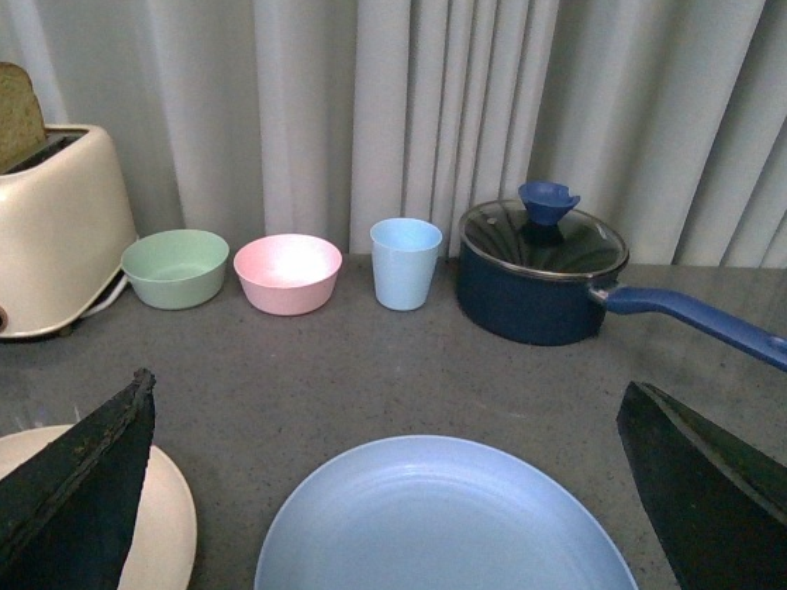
> In this image, is the cream-beige plate at (156, 573) less than 48 centimetres from the tips of the fingers?
yes
> Along the direction of approach, how far does the light blue plate at (410, 518) lie ahead of the tips? Answer in cm. Don't use digits.
seventeen centimetres
> From the wrist camera, does the light blue plate at (410, 518) show up left or right of the gripper?
right
